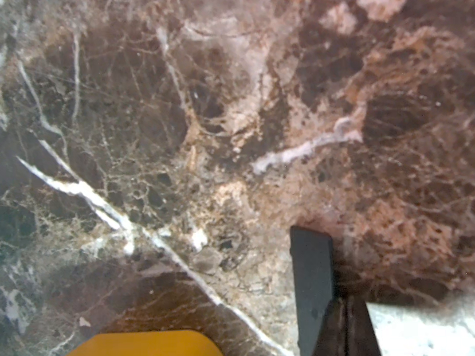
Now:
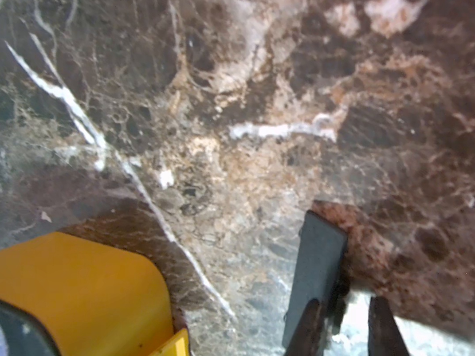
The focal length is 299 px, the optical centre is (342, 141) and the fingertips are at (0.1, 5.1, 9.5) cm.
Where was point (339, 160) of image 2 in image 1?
[370, 159]
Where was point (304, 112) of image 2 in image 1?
[323, 123]
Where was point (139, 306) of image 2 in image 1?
out of view
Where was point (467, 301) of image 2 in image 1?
out of view
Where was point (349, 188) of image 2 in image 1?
[388, 184]
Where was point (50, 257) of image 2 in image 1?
out of view
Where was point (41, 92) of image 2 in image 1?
[59, 194]
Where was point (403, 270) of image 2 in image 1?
[470, 251]
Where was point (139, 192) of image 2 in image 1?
[174, 263]
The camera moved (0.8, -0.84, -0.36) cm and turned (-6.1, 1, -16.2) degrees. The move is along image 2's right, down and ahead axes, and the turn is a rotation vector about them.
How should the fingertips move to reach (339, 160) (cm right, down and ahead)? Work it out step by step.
Match in image 1: (370, 159)
Lens distortion: small
Without the rotation = (370, 159) rotated by (6.1, -1, 16.2) degrees = (363, 134)
Disparity in y = 134 - 160 = -26 px
Pixels from centre = 134 - 141 = -7 px
Depth = (focal length × move down - pixels from centre × move ahead) / disparity = (299 × (-0.84) - (-7) × (-0.36)) / (-26) = (-251.16 - 2.52) / (-26) = -253.68 / (-26) = 9.8 cm
Right of the camera = (x - centre x) × depth / focal length = (339 - 342) × 9.8 / 299 = -0.1 cm
Down from the camera = (y - centre y) × depth / focal length = (160 - 141) × 9.8 / 299 = 0.6 cm
From the fingertips = (right, down, depth) - fingertips = (-0.1, 0.6, 9.8) - (0.1, 5.1, 9.5) = (-0.2, -4.5, 0.3) cm
Between the fingers? no
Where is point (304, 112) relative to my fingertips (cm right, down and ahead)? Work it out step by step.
Match in image 1: (323, 123)
Lens distortion: small
Without the rotation = (323, 123) rotated by (6.1, -1, 16.2) degrees = (328, 86)
Disparity in y = 86 - 112 = -26 px
Pixels from centre = 86 - 141 = -55 px
Depth = (focal length × move down - pixels from centre × move ahead) / disparity = (299 × (-0.84) - (-55) × (-0.36)) / (-26) = (-251.16 - 19.8) / (-26) = -270.96 / (-26) = 10.4 cm
Right of the camera = (x - centre x) × depth / focal length = (304 - 342) × 10.4 / 299 = -1.3 cm
Down from the camera = (y - centre y) × depth / focal length = (112 - 141) × 10.4 / 299 = -1.0 cm
From the fingertips = (right, down, depth) - fingertips = (-1.3, -1.0, 10.4) - (0.1, 5.1, 9.5) = (-1.4, -6.1, 0.9) cm
Between the fingers? no
